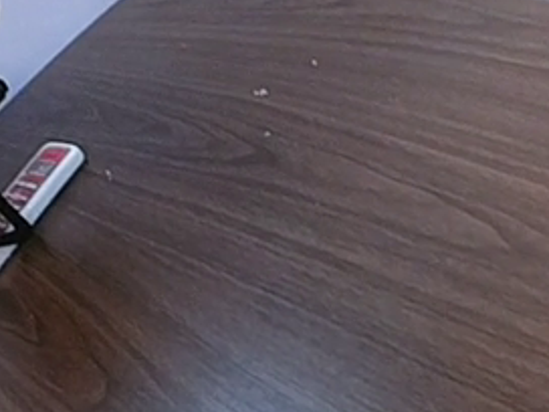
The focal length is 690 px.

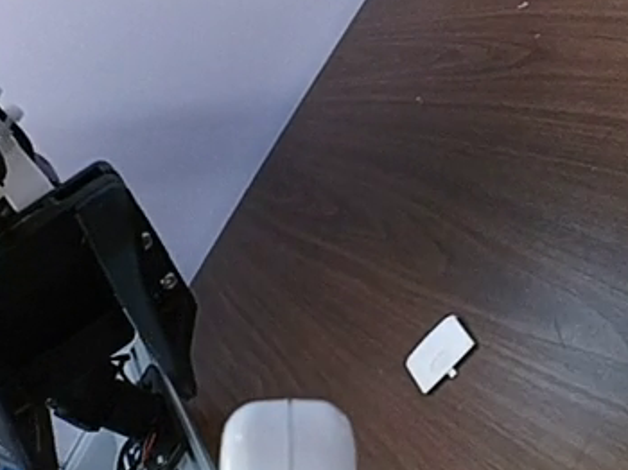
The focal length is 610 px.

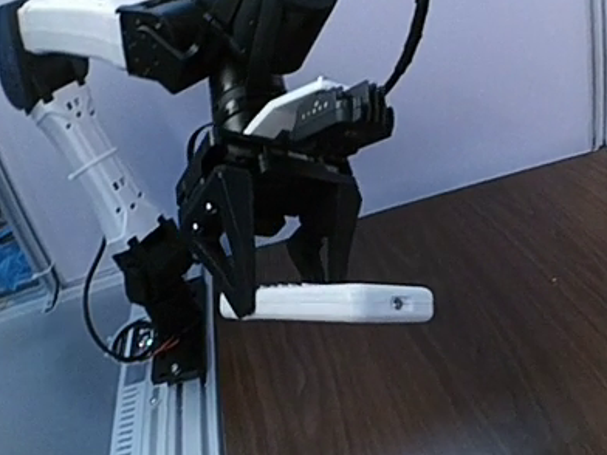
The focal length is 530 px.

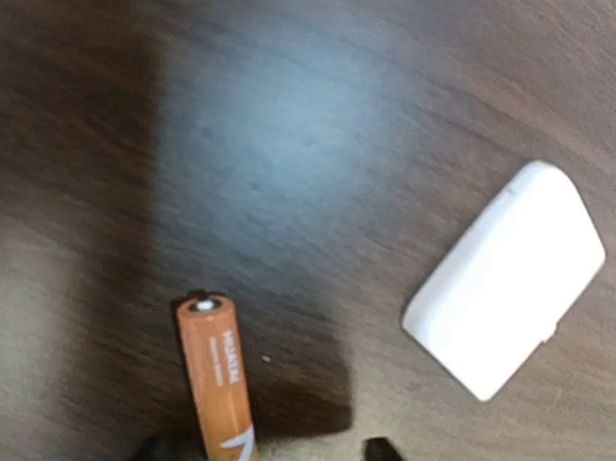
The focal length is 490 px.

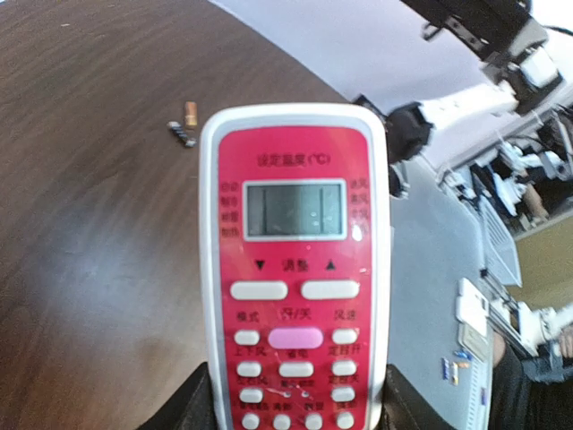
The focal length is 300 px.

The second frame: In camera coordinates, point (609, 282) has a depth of 32.4 centimeters.
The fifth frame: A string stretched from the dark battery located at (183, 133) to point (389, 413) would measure 37.6 centimeters.
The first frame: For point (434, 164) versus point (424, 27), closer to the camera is point (434, 164).
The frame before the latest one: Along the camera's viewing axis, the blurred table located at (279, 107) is 8.8 centimeters out.
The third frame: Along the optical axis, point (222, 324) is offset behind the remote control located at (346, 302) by 44.8 centimeters.
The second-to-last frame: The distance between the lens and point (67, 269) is 8.4 centimeters.
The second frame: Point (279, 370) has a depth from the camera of 55.0 centimeters.
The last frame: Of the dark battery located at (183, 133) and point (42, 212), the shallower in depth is point (42, 212).
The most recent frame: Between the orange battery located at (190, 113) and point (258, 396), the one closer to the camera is point (258, 396).
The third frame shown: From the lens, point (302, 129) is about 27.6 centimeters away.
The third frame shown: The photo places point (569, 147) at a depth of 86.7 centimeters.
